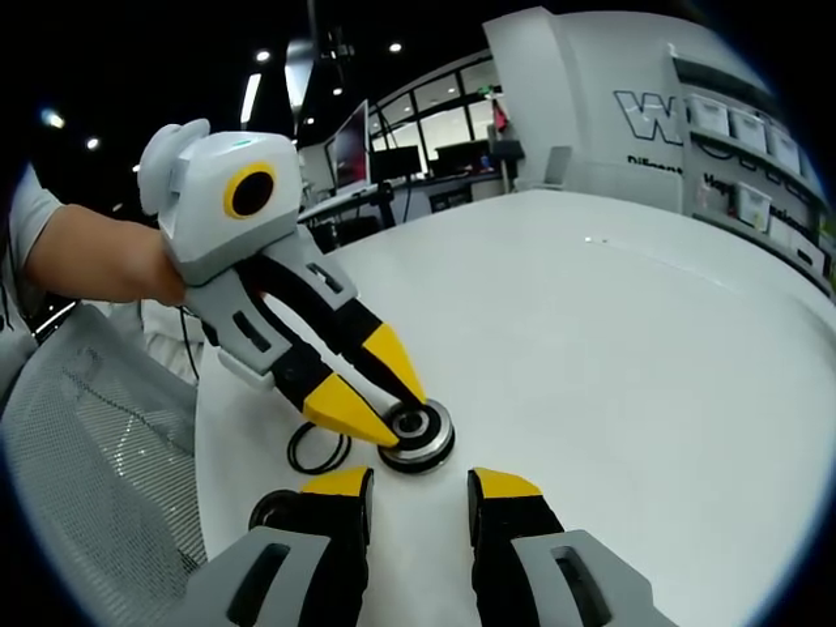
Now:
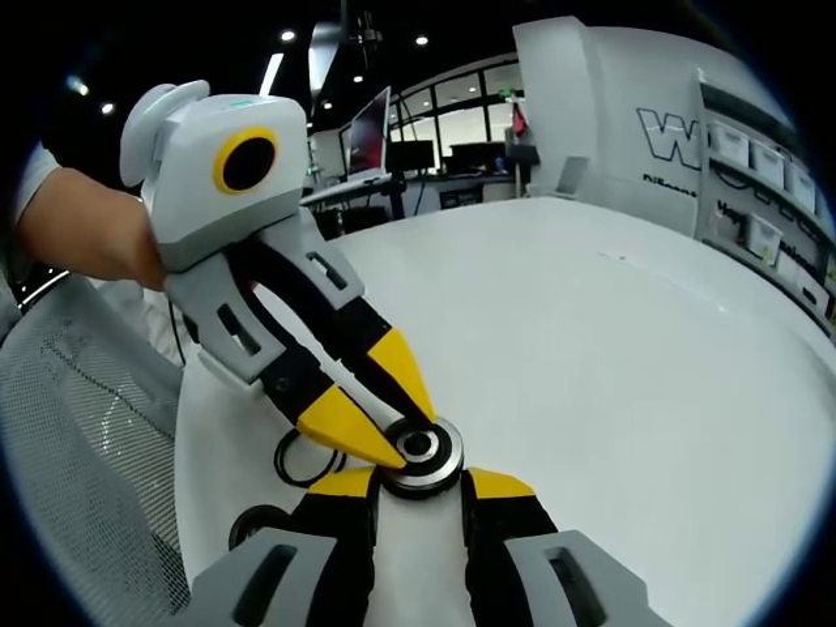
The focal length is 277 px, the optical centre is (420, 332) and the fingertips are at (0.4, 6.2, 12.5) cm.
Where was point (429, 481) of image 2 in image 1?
[421, 454]
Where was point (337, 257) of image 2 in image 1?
[333, 267]
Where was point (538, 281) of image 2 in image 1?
[524, 272]
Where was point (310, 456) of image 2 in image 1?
[318, 446]
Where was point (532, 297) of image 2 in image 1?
[518, 287]
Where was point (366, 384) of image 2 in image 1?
[364, 373]
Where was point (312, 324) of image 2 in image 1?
[314, 324]
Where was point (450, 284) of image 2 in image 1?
[440, 282]
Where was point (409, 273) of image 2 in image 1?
[401, 277]
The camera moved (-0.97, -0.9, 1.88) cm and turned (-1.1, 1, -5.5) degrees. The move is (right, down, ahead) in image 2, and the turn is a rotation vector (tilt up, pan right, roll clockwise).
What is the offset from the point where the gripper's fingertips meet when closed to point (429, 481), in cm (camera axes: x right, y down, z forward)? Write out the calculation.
Match in image 1: (421, 454)
Lens distortion: too large to triangulate
Estimated depth ≈ 10.7 cm
Right of the camera ≈ 0.4 cm
Down from the camera ≈ 6.4 cm
Offset = (right, down, depth) - fingertips = (0.4, 6.4, 10.7) - (0.4, 6.2, 12.5) = (0.0, 0.2, -1.8) cm
Between the fingers? yes
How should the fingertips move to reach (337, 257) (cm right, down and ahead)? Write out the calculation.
Match in image 1: (333, 267)
Lens distortion: small
Corrected for the turn = (333, 267) rotated by (1.1, -1, 5.5) degrees = (334, 253)
Disparity in y = 253 - 257 = -4 px, too small to triangulate
Estimated depth ≈ 13.1 cm
Right of the camera ≈ -4.2 cm
Down from the camera ≈ -3.7 cm
Offset = (right, down, depth) - fingertips = (-4.2, -3.7, 13.1) - (0.4, 6.2, 12.5) = (-4.6, -9.9, 0.6) cm
Between the fingers? no
